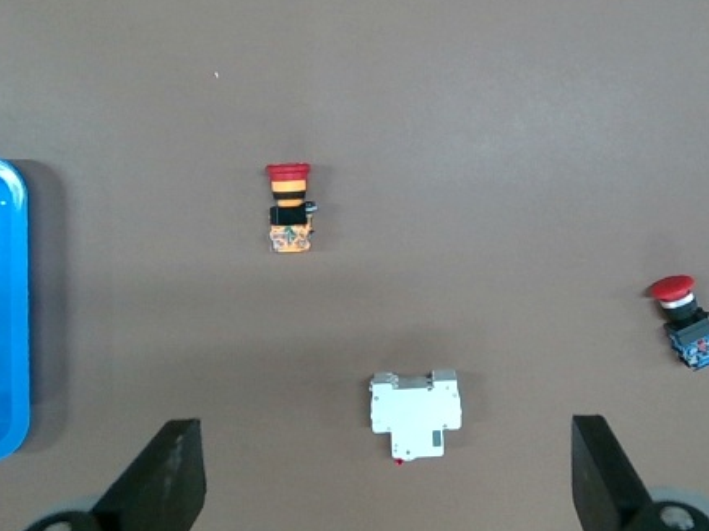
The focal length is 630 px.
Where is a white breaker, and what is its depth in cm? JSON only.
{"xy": [415, 408], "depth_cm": 54.0}
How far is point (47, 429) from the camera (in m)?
0.570
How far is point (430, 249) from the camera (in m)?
0.573
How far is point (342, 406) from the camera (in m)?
0.575
